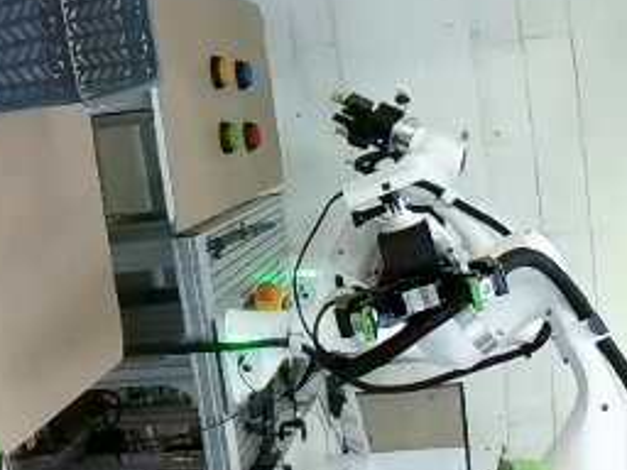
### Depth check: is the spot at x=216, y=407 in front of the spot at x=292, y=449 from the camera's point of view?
Yep

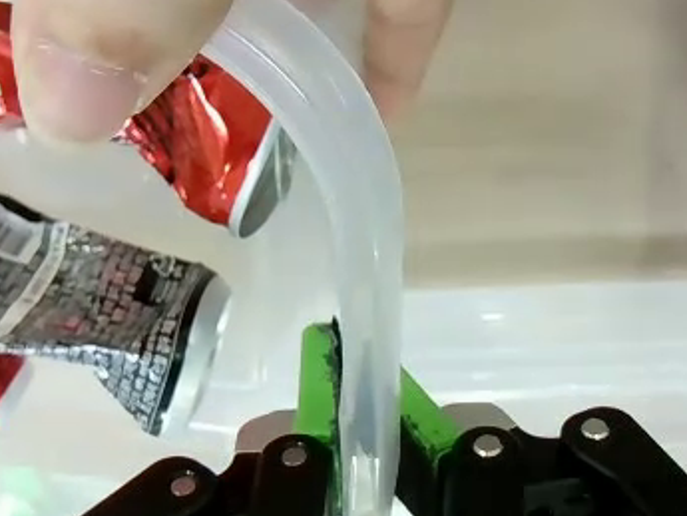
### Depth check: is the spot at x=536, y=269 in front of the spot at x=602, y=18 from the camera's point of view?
Nope

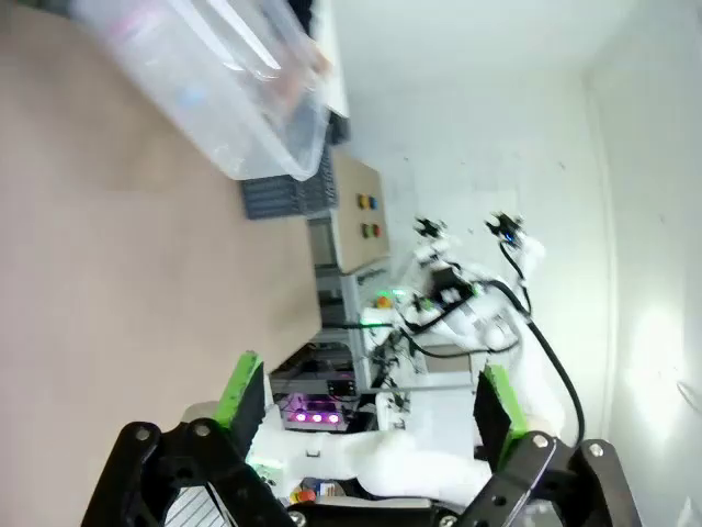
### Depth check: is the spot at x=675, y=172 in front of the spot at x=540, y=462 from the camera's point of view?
Nope

